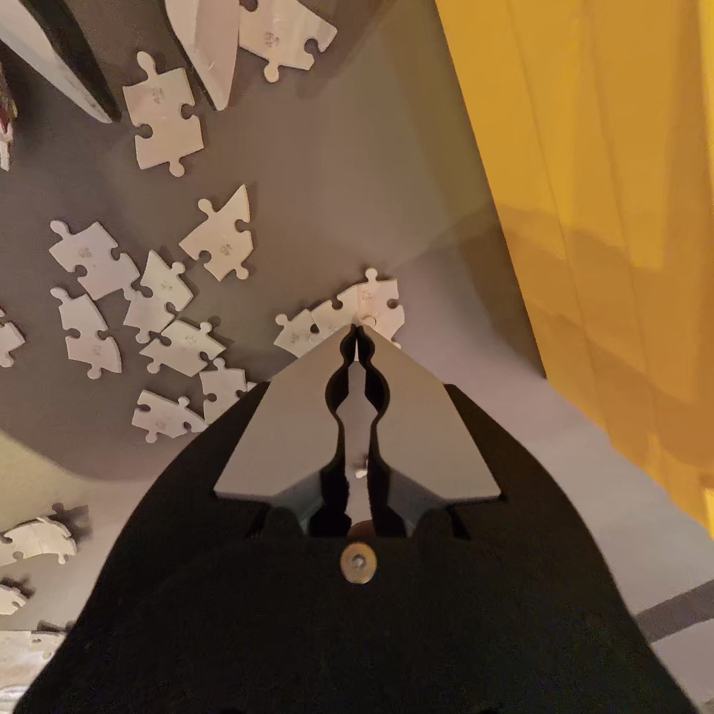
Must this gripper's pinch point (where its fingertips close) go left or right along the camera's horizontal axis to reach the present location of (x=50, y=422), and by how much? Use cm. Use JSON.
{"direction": "left", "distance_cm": 17.4}

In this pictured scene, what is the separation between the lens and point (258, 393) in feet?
0.297

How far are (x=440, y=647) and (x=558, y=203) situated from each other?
4.44 inches

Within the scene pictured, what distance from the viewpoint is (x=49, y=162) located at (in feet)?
0.418

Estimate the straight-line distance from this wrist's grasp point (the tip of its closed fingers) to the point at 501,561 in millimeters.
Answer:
116

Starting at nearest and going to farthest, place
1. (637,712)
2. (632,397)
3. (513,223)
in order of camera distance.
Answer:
(637,712)
(632,397)
(513,223)

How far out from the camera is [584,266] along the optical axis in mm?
93

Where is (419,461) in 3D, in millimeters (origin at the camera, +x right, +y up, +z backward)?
(15, -25, -71)

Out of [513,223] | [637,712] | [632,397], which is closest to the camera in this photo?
[637,712]

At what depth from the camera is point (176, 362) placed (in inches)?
6.21

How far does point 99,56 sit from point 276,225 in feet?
0.284

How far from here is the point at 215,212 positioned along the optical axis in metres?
0.136

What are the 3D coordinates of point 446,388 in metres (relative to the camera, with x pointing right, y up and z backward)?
(0.028, -0.010, -0.094)

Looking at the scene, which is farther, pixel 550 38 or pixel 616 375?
pixel 616 375

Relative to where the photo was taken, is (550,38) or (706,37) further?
(550,38)

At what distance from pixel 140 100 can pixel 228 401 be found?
0.136 m

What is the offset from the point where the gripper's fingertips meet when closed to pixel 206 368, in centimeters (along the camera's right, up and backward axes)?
(-8.2, -2.1, -1.0)

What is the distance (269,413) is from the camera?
0.274 ft

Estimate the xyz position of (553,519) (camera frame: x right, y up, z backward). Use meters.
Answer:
(0.039, -0.033, -0.060)

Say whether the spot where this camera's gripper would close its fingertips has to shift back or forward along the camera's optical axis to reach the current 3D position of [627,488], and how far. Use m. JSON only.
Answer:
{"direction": "forward", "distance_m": 0.050}

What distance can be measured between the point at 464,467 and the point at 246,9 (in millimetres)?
176

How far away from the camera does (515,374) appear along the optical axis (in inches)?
6.72

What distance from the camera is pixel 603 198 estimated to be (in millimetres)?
73

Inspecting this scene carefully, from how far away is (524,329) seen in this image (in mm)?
162

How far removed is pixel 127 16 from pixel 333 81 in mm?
79

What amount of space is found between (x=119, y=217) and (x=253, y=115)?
7.5 cm

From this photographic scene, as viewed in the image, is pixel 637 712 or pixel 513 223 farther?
pixel 513 223
